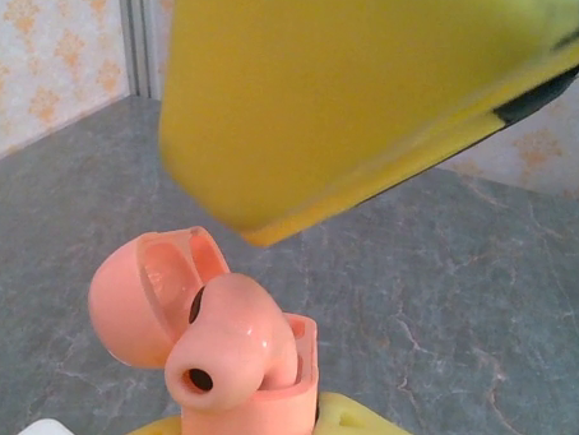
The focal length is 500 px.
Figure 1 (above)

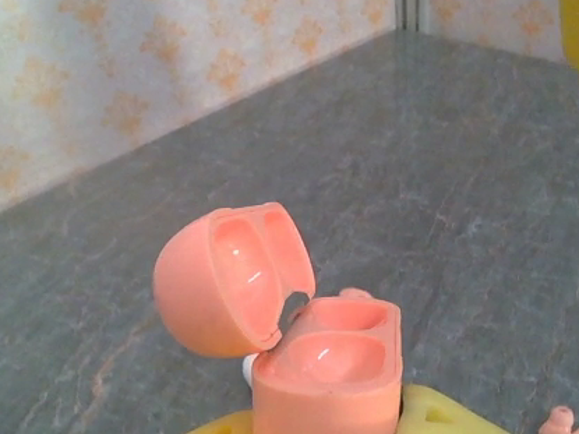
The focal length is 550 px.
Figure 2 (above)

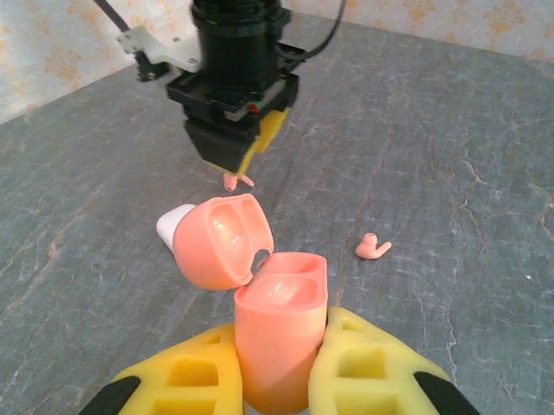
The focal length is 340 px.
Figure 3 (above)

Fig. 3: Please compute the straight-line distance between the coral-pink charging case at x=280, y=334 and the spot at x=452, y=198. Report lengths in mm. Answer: about 318 millimetres
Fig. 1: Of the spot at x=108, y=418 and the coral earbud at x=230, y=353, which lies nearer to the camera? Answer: the coral earbud at x=230, y=353
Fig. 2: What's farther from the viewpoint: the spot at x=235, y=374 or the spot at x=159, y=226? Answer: the spot at x=159, y=226
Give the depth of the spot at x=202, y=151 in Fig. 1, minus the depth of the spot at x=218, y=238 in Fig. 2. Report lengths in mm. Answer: -23 millimetres
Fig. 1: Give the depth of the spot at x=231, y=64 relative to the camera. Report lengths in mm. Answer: about 49 millimetres
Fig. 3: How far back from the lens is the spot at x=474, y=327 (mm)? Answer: about 244 millimetres
